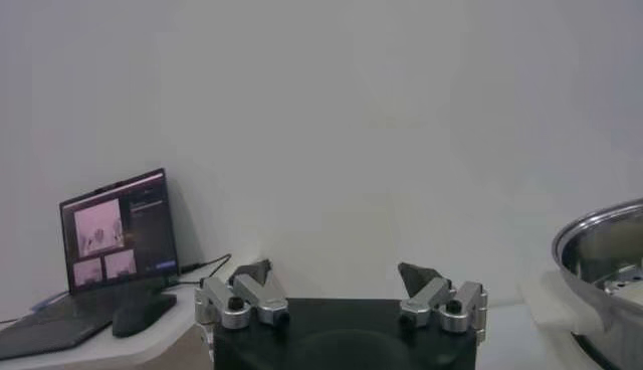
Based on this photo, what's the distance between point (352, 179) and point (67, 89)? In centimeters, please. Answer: about 79.0 centimetres
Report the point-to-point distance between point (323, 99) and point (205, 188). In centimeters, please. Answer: about 35.0 centimetres
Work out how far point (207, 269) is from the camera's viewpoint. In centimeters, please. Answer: about 74.3 centimetres
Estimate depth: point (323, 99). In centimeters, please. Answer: about 68.5 centimetres
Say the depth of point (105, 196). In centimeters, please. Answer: about 83.0 centimetres
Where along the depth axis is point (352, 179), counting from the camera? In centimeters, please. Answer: about 68.8 centimetres
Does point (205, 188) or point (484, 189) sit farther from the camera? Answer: point (205, 188)
